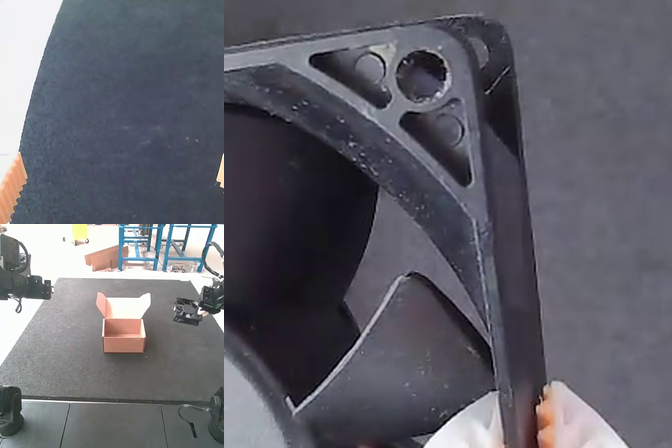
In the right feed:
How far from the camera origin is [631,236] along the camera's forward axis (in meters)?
0.294

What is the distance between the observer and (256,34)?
1.115 ft

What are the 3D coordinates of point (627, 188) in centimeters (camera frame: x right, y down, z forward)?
(6.1, -1.2, 29.4)

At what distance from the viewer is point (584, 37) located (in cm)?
29.8

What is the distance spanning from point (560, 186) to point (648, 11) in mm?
69

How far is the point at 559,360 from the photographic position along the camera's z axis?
0.303 meters

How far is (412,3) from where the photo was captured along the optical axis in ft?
1.042

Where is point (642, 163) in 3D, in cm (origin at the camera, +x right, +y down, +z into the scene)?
(6.6, -2.1, 29.2)

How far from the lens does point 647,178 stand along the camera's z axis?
29.2cm

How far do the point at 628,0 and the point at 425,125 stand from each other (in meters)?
0.193

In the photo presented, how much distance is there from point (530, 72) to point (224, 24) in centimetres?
13.3

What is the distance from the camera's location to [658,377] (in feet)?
0.956

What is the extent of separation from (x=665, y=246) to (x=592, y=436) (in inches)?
6.36

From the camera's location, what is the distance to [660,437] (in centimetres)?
29.2

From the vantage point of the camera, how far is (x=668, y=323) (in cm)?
29.0

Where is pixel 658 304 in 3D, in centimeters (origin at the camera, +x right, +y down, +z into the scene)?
(7.2, 2.7, 29.1)
